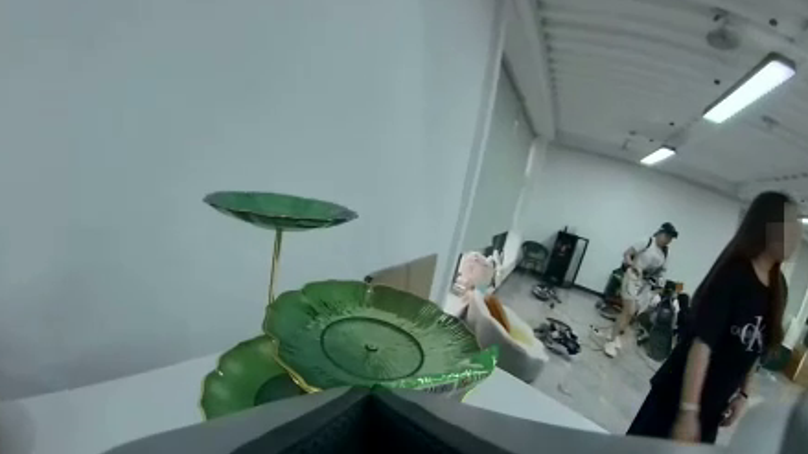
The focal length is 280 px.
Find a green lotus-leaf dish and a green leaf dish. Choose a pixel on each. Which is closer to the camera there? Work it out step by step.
Green lotus-leaf dish: at (335, 331), depth: about 27.5 cm
Green leaf dish: at (265, 204), depth: about 35.0 cm
Comparison: 27.5 < 35.0
Answer: green lotus-leaf dish
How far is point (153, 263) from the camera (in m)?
0.420
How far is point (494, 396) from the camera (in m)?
0.426
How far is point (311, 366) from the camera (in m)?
0.207
